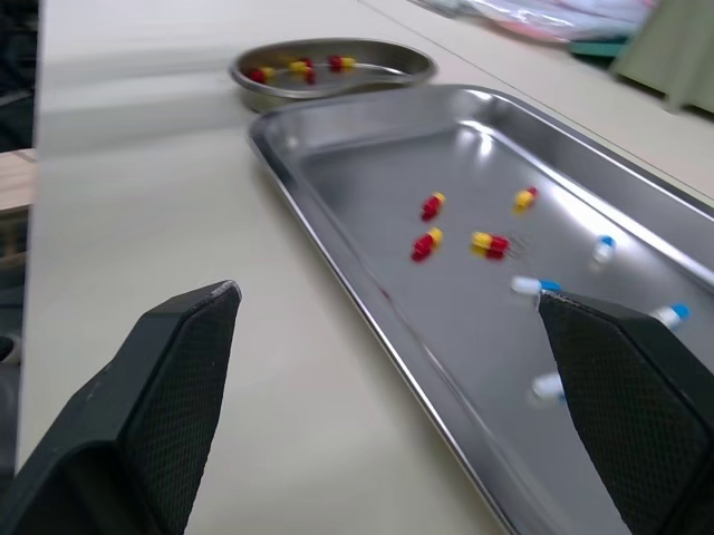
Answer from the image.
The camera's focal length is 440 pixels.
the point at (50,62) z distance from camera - 382 mm
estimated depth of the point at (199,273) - 202 mm
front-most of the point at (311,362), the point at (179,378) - the point at (179,378)
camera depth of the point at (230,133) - 305 mm
